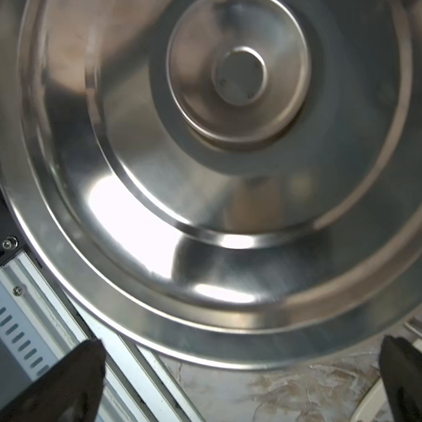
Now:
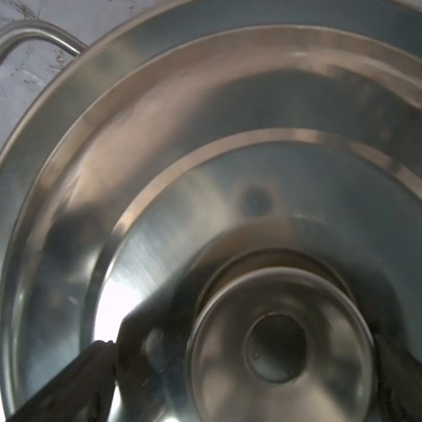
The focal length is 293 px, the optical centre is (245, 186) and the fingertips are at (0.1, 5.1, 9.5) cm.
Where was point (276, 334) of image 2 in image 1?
[240, 70]
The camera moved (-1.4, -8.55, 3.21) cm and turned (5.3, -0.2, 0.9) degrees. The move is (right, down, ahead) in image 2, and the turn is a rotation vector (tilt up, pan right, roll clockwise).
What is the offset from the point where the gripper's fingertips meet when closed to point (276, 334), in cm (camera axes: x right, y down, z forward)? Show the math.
Match in image 1: (240, 70)
Lens distortion: small, but non-square pixels can throw off triangulation
Estimated depth ≈ 9.5 cm
Right of the camera ≈ 1.0 cm
Down from the camera ≈ 4.5 cm
Offset = (right, down, depth) - fingertips = (1.0, 4.5, 9.5) - (0.1, 5.1, 9.5) = (0.9, -0.6, 0.0) cm
Between the fingers? yes
